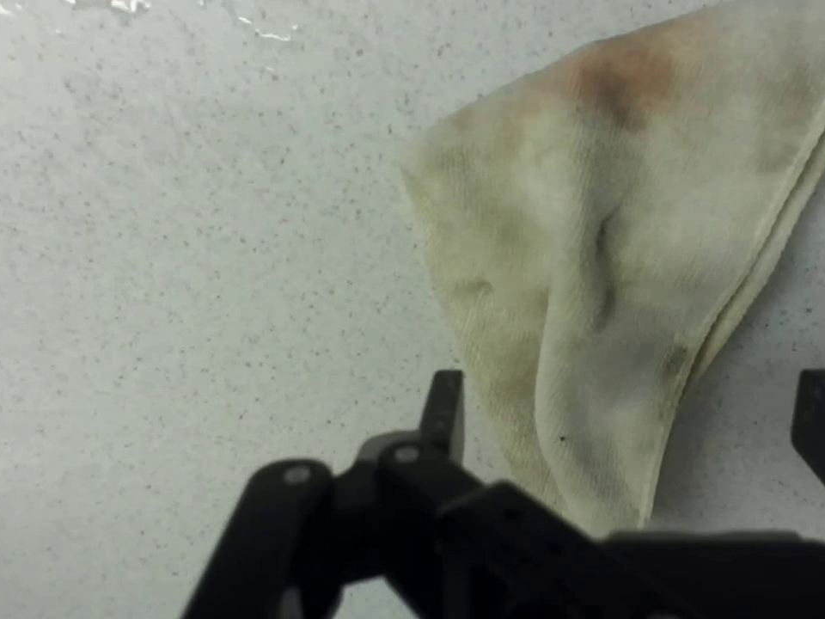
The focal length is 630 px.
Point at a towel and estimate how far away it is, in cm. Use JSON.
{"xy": [611, 186], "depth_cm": 24.9}
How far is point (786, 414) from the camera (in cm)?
27.9
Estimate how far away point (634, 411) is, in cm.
28.6
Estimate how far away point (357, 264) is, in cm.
28.0
